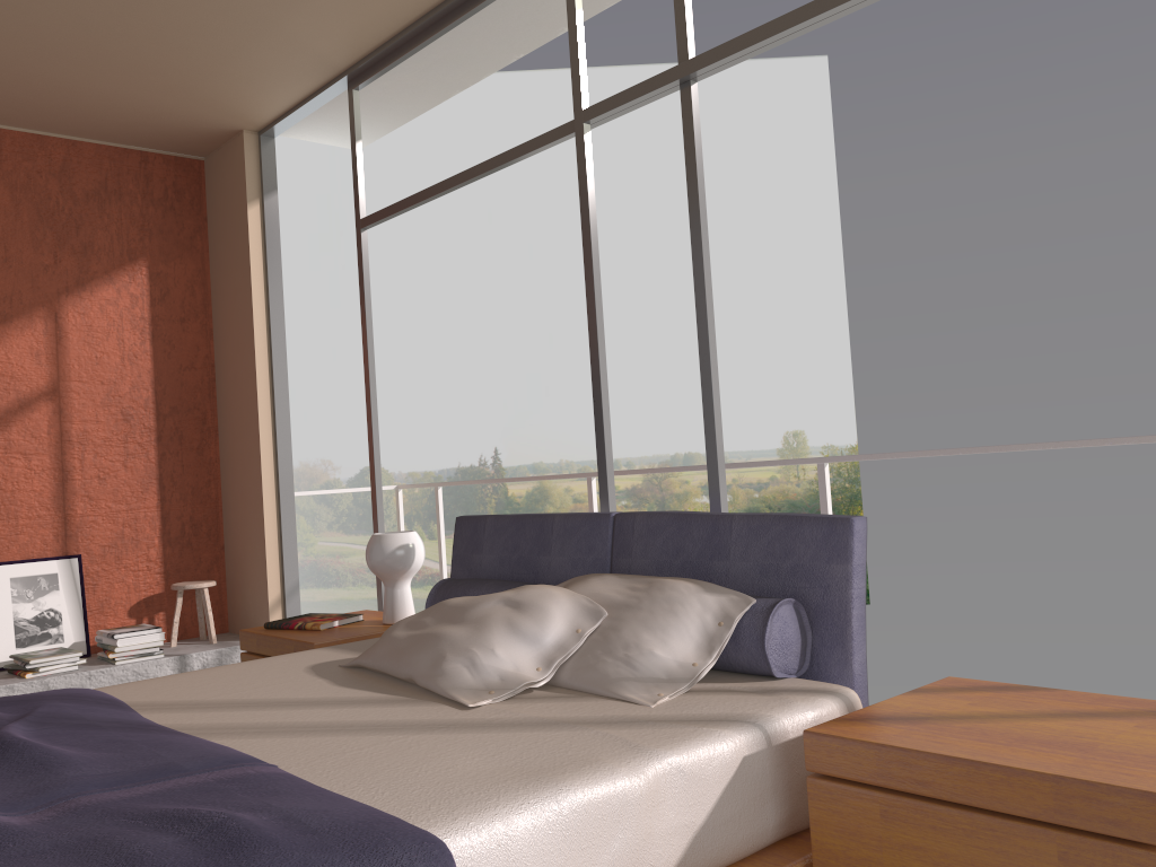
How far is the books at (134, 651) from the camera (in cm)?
525.7
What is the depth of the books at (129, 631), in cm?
528.2
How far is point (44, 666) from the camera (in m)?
5.013
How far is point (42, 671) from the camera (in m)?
5.005
